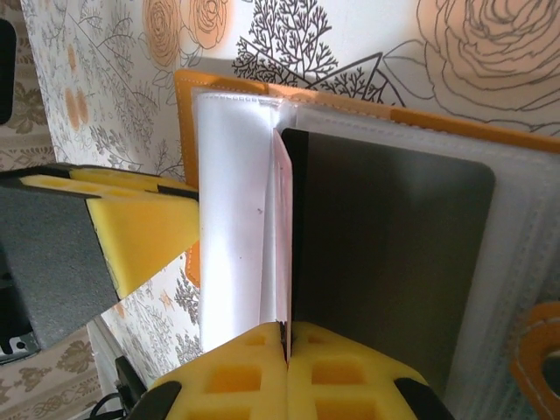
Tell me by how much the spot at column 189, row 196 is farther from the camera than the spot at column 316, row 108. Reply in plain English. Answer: It's 0.052 m deeper.
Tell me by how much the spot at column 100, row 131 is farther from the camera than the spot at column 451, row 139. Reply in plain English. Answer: It's 0.200 m deeper.
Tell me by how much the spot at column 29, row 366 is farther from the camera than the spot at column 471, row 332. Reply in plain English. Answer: It's 0.473 m deeper.
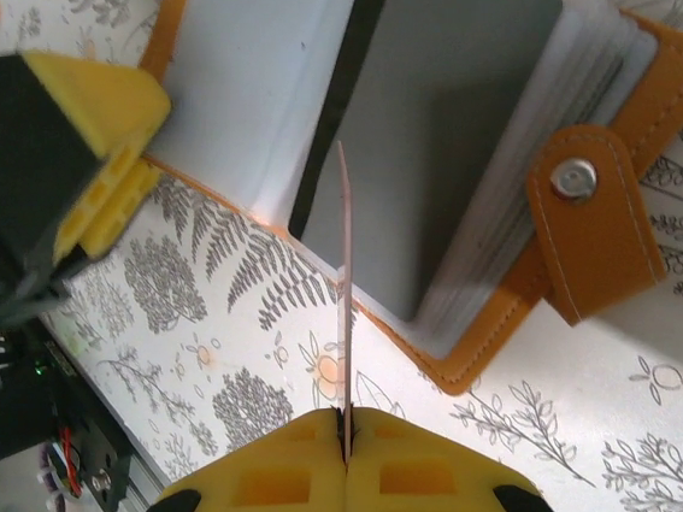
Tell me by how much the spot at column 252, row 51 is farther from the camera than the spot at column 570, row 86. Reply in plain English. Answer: It's 0.051 m deeper.
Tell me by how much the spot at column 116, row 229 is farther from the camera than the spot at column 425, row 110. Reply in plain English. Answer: It's 0.072 m deeper.
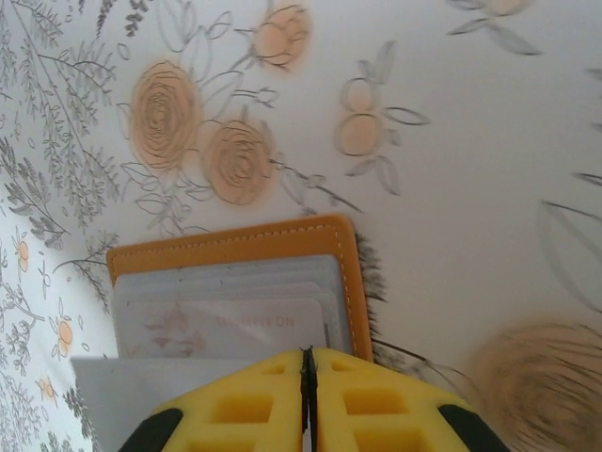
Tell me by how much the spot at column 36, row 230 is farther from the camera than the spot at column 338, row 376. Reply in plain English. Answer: It's 0.124 m deeper.
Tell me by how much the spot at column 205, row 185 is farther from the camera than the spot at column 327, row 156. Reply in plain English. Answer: It's 0.026 m deeper.
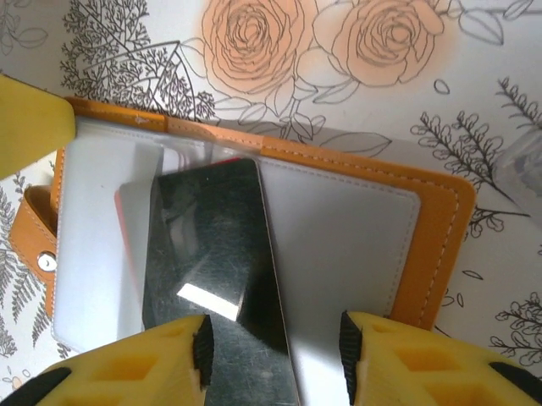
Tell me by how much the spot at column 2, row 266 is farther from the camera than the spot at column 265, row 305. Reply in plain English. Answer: It's 0.078 m deeper.
